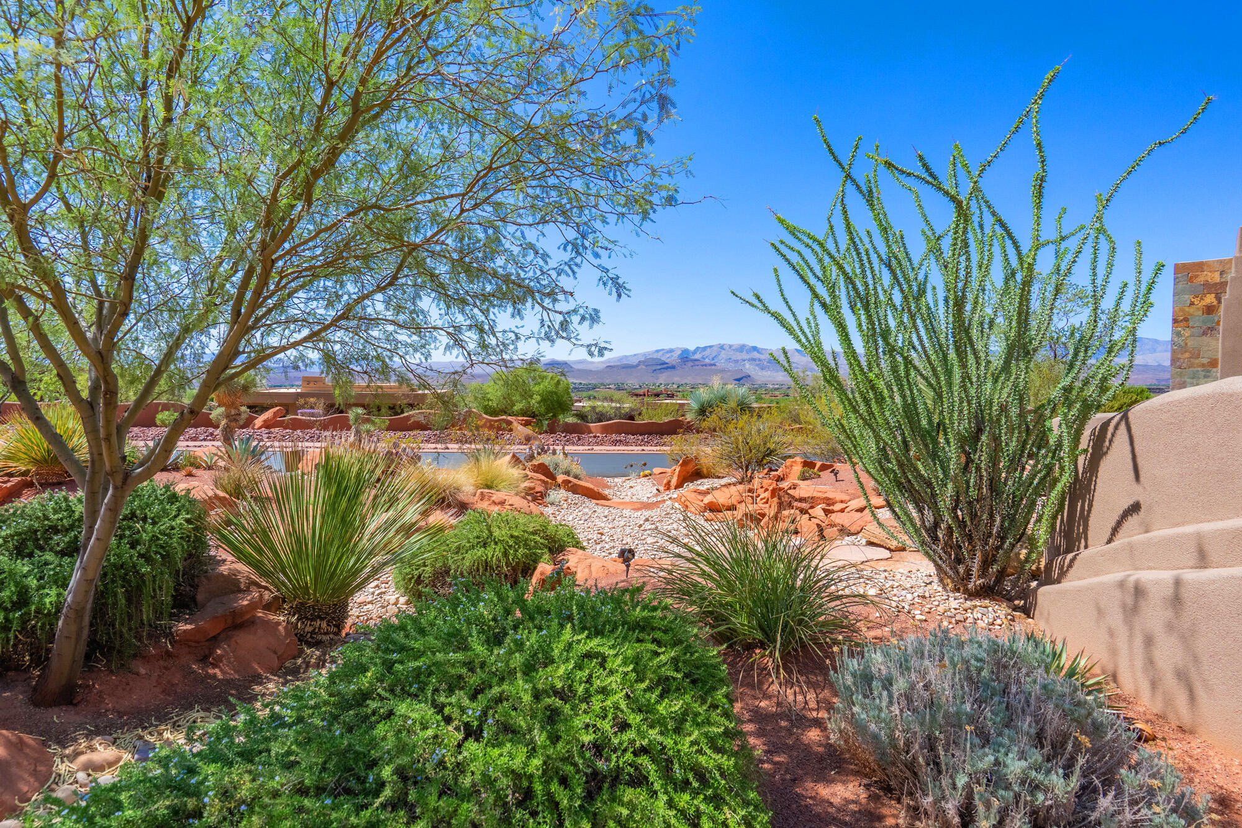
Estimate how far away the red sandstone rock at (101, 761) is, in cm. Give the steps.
Endpoints: (71, 762), (122, 759)
Actual span ≈ 19.9 cm
Span in the image = sqrt((122 - 71)^2 + (762 - 759)^2) = 51 px
Focal length ≈ 550 px
Depth = focal length * actual span / span in the image = 550 * 19.9 / 51 = 214.6 cm
